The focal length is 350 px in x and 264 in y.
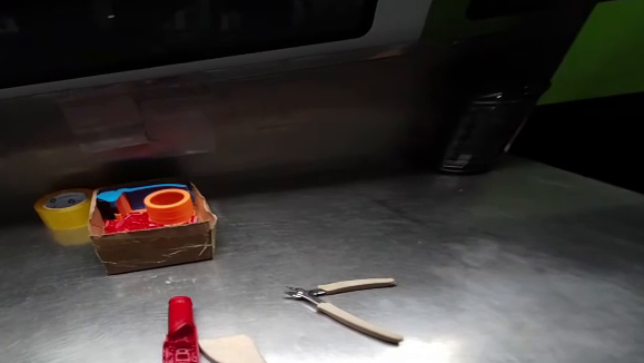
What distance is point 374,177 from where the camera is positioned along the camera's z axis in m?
0.786

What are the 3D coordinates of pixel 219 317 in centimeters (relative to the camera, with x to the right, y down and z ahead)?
(-9.3, 18.3, 34.1)

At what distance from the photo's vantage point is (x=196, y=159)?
62.8cm

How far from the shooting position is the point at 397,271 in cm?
46.6

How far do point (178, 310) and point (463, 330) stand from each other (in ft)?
0.886

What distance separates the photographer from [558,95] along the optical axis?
0.786m

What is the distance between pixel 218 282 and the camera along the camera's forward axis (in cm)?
40.3

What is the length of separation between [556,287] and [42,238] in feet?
2.209

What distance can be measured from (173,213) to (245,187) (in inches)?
7.61

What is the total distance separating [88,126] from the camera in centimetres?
53.4

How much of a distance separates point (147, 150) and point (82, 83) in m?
0.164

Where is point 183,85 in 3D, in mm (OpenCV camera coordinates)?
(-211, -205, 586)

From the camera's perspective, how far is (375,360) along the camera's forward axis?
322 millimetres

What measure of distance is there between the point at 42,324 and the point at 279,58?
609 millimetres

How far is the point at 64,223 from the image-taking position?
49.9 centimetres

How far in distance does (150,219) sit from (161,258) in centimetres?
13.7

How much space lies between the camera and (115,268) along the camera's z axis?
38.9 cm

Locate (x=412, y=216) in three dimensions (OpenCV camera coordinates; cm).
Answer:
(12.3, 7.2, 61.0)
